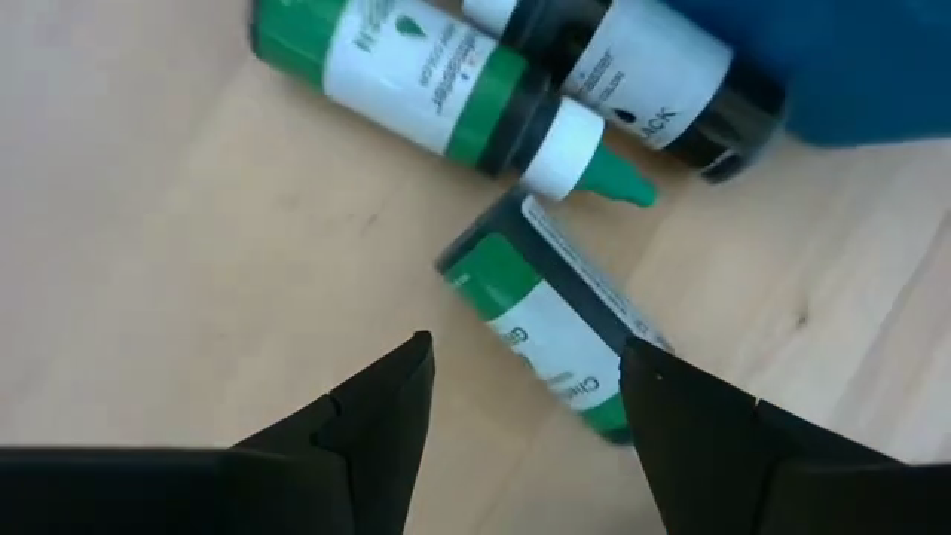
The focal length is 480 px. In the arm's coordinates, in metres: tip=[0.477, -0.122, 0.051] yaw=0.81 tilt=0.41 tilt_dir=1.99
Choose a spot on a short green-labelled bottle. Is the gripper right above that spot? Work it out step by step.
Short green-labelled bottle: pixel (549, 330)
Going straight down, the gripper lands at: (499, 342)
Error right in the picture ≈ 0.012 m
Error up in the picture ≈ 0.005 m
Picture right, in the arm's axes = (cos(yaw), sin(yaw)) = (cos(0.81), sin(0.81)) = (0.689, 0.724)
Picture up, in the arm's axes = (-sin(yaw), cos(yaw)) = (-0.724, 0.689)
Move = error right × picture right + error up × picture up = 0.012 × (0.689, 0.724) + 0.005 × (-0.724, 0.689) = (0.005, 0.012) m
Goal = tip + move = (0.477, -0.122) + (0.005, 0.012) = (0.482, -0.110) m
Distance to move = √(0.005² + 0.012²) = 0.013 m
Lined up (within 0.02 m)? 0.013 < 0.02, so yes
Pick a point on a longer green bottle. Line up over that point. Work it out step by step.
Longer green bottle: pixel (433, 78)
Going straight down, the gripper lands at: (499, 342)
Error right in the picture ≈ -0.019 m
Error up in the picture ≈ 0.070 m
Picture right, in the arm's axes = (cos(yaw), sin(yaw)) = (cos(0.81), sin(0.81)) = (0.689, 0.724)
Picture up, in the arm's axes = (-sin(yaw), cos(yaw)) = (-0.724, 0.689)
Move = error right × picture right + error up × picture up = -0.019 × (0.689, 0.724) + 0.070 × (-0.724, 0.689) = (-0.064, 0.034) m
Goal = tip + move = (0.477, -0.122) + (-0.064, 0.034) = (0.413, -0.088) m
Distance to move = √((-0.064)² + 0.034²) = 0.072 m
Lined up already (within 0.02 m)? 0.072 ≥ 0.02, so no
